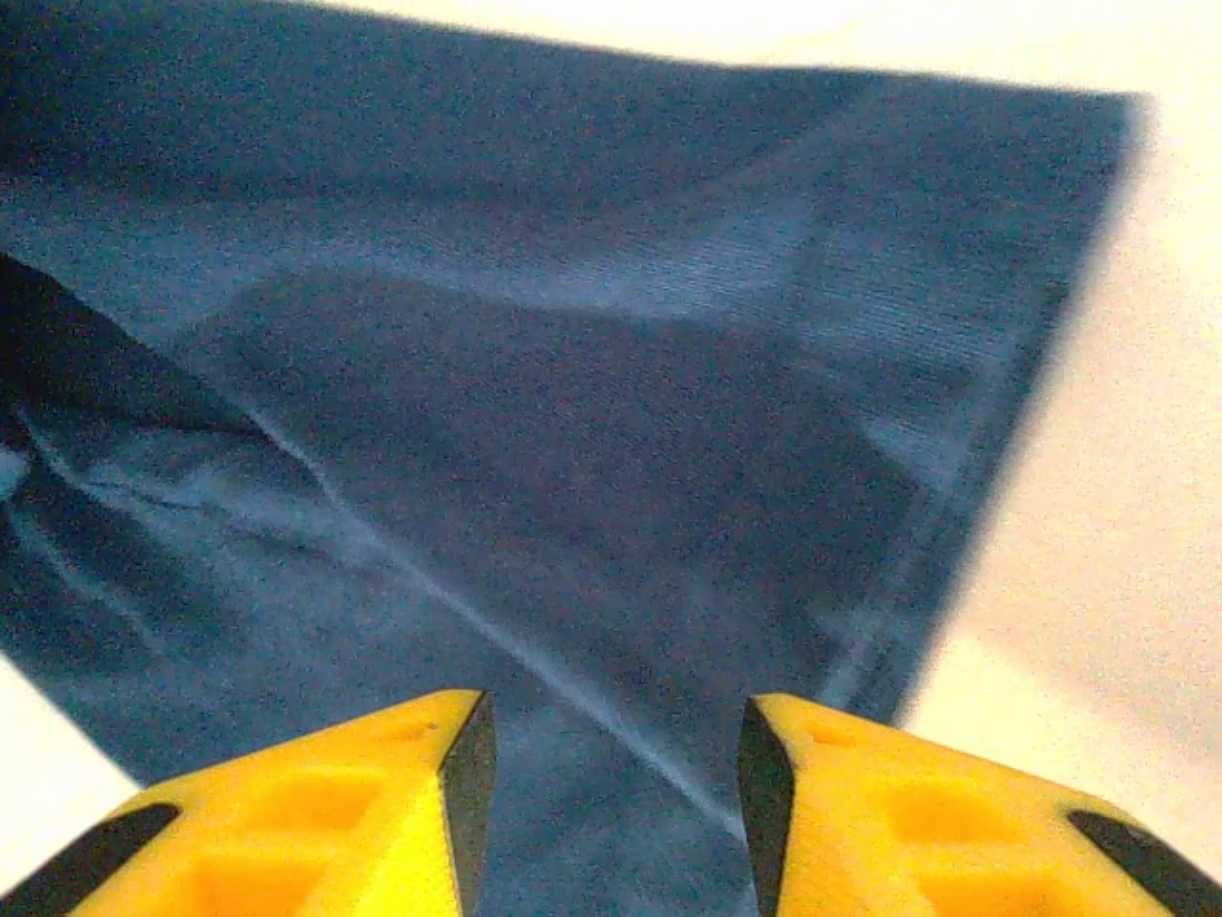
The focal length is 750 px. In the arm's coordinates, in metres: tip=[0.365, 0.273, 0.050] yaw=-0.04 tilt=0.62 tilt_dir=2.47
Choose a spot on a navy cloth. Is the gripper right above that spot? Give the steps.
Navy cloth: at (579, 383)
Spot straight below the gripper: (725, 639)
Offset right in the image ≈ -0.027 m
Offset up in the image ≈ 0.042 m
Image right, in the arm's axes = (cos(yaw), sin(yaw)) = (cos(-0.04), sin(-0.04)) = (0.999, -0.040)
Image up, in the arm's axes = (-sin(yaw), cos(yaw)) = (0.040, 0.999)
Move = offset right × image right + offset up × image up = -0.027 × (0.999, -0.040) + 0.042 × (0.040, 0.999) = (-0.025, 0.043) m
Goal = tip + move = (0.365, 0.273) + (-0.025, 0.043) = (0.340, 0.316) m
Length of the move = √((-0.025)² + 0.043²) = 0.050 m
Lined up (within 0.02 m)? 0.050 ≥ 0.02, so no
